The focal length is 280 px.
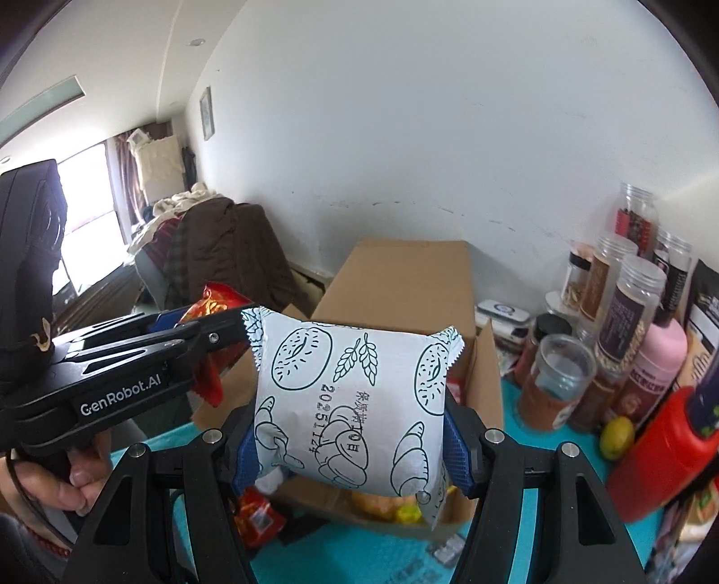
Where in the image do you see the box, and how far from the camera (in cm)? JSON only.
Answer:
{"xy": [405, 279], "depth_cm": 43.0}

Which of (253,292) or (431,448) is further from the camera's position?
(253,292)

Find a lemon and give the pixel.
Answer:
(618, 438)

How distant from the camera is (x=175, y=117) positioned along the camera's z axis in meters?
2.010

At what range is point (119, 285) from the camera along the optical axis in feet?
2.524

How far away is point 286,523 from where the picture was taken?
8.56 inches

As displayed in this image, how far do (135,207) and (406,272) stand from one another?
10.369 ft

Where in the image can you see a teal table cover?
[405, 553]

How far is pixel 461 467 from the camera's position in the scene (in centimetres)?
7.1

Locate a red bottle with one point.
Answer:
[665,454]

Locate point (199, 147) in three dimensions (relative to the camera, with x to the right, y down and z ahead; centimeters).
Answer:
(-133.5, -137.4, 181.4)

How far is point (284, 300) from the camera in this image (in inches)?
34.87

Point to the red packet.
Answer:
(211,310)

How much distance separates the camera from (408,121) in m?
0.463

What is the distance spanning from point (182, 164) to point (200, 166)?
387mm

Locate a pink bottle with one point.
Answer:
(661, 355)

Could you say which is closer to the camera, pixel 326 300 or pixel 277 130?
pixel 326 300

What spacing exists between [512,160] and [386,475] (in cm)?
46.8

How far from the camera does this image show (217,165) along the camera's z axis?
153.4 centimetres

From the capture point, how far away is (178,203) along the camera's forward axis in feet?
5.807

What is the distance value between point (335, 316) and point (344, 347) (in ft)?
0.942

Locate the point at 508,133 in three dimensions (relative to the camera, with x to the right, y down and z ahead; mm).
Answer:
(248, -279, 331)
